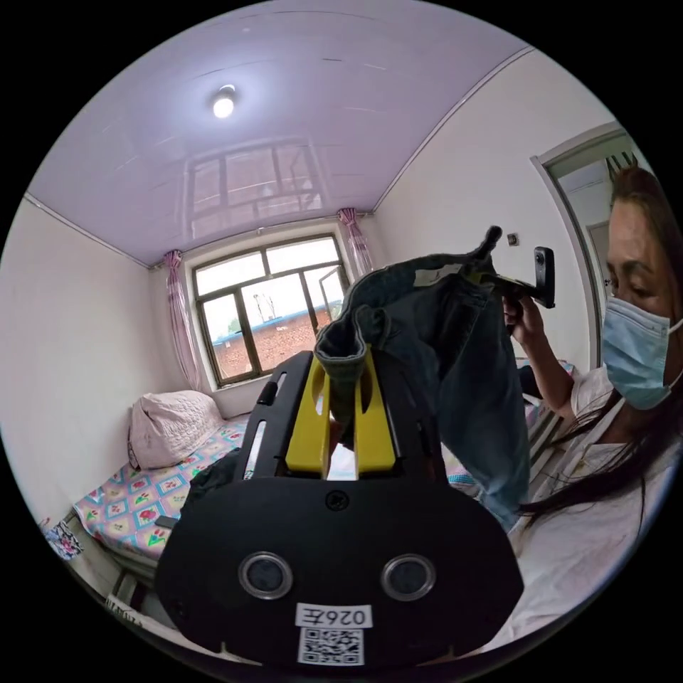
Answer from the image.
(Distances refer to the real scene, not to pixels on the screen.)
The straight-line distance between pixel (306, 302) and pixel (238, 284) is 1.01 m.
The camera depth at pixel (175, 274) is 1.96 m.
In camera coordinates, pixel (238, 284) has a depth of 2.49 m.
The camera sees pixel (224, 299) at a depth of 2.45 m.
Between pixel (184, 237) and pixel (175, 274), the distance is 0.50 m.
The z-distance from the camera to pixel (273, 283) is 2.63 m.
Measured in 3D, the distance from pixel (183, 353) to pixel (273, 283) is 1.51 m.
